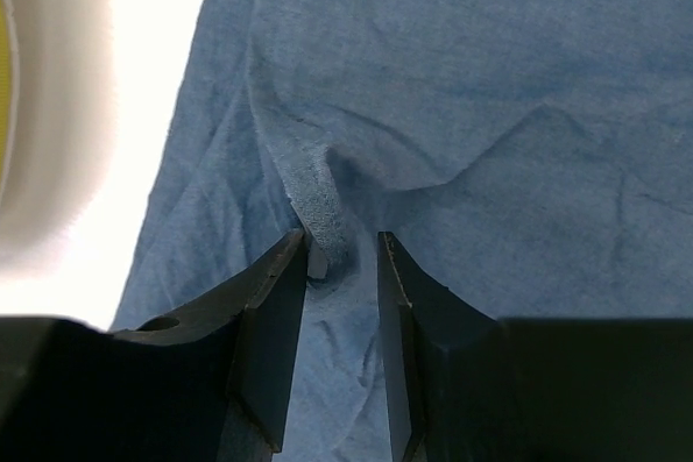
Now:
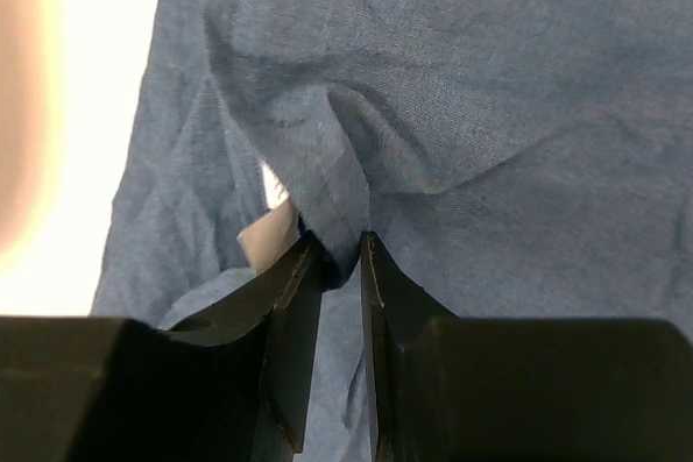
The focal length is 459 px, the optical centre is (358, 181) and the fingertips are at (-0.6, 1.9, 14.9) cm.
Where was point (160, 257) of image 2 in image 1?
[194, 242]
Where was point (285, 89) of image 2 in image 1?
[314, 94]
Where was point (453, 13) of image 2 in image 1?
[441, 36]
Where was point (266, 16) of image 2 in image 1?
[299, 36]
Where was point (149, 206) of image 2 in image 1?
[187, 196]
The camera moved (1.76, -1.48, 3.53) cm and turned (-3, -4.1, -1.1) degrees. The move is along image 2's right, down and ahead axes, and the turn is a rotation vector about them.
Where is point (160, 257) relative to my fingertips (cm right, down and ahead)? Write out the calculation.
Same point in image 1: (194, 242)
Lens distortion: small
With the camera's turn undone = (194, 242) rotated by (3, 4.1, 1.1) degrees = (230, 214)
Shift in x = 230 - 160 = 70 px
Pixels from centre = 230 - 358 = -128 px
Depth = (focal length × move right - pixels from centre × move ahead) / shift = (459 × 1.76 - (-128) × 3.53) / 70 = (807.84 - (-451.84)) / 70 = 1259.68 / 70 = 18.0 cm
Right of the camera = (x - centre x) × depth / focal length = (160 - 358) × 18.0 / 459 = -7.8 cm
Down from the camera = (y - centre y) × depth / focal length = (257 - 181) × 18.0 / 459 = 3.0 cm
Offset = (right, down, depth) - fingertips = (-7.8, 3.0, 18.0) - (-0.6, 1.9, 14.9) = (-7.2, 1.1, 3.1) cm
Between the fingers? no
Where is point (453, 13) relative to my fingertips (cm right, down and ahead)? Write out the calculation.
Same point in image 1: (441, 36)
Lens distortion: small
With the camera's turn undone = (441, 36) rotated by (3, 4.1, 1.1) degrees = (480, 9)
Shift in x = 480 - 453 = 27 px
Pixels from centre = 480 - 358 = 122 px
Depth = (focal length × move right - pixels from centre × move ahead) / shift = (459 × 1.76 - 122 × 3.53) / 27 = (807.84 - 430.66) / 27 = 377.18 / 27 = 14.0 cm
Right of the camera = (x - centre x) × depth / focal length = (453 - 358) × 14.0 / 459 = 2.9 cm
Down from the camera = (y - centre y) × depth / focal length = (13 - 181) × 14.0 / 459 = -5.1 cm
Offset = (right, down, depth) - fingertips = (2.9, -5.1, 14.0) - (-0.6, 1.9, 14.9) = (3.5, -7.0, -0.9) cm
Between the fingers? no
